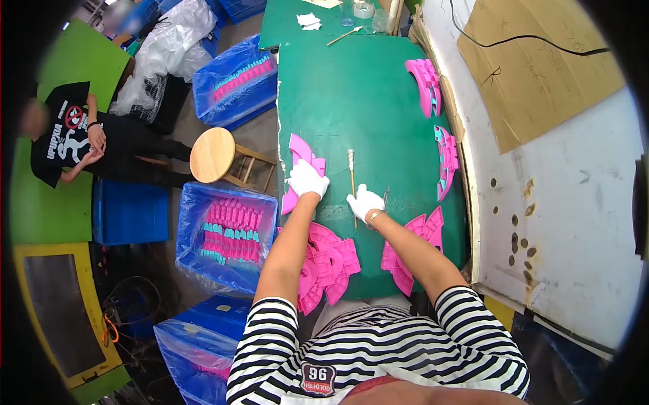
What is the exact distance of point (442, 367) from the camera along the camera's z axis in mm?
175

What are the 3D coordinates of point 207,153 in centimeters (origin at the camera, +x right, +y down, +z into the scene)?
(-61.0, -26.1, 88.5)

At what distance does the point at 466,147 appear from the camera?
1.470 ft

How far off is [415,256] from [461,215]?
0.372 meters

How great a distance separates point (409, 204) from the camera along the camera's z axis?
609mm

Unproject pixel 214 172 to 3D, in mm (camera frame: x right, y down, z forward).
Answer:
(-542, -160, 865)

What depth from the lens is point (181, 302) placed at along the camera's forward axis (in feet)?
4.816

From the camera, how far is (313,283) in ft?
1.831

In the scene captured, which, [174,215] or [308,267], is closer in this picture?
[308,267]

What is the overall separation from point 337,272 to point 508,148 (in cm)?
53.4

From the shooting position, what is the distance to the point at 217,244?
1350 millimetres

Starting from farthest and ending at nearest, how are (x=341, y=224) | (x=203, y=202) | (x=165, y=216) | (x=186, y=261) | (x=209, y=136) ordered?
1. (x=165, y=216)
2. (x=203, y=202)
3. (x=186, y=261)
4. (x=209, y=136)
5. (x=341, y=224)

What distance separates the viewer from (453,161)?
50.3 centimetres

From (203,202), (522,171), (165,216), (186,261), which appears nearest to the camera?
(522,171)

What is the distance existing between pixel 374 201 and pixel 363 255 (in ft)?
0.561

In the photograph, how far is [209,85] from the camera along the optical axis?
3.956 ft

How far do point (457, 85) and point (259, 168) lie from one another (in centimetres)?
135.9

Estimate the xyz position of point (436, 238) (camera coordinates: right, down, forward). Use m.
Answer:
(0.325, 0.097, 0.582)

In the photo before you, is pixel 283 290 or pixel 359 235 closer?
pixel 283 290

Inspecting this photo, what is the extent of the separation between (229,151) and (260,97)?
597 millimetres

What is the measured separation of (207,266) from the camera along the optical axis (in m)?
1.129

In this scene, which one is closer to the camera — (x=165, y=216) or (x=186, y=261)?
(x=186, y=261)

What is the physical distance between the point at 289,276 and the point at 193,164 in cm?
88.2
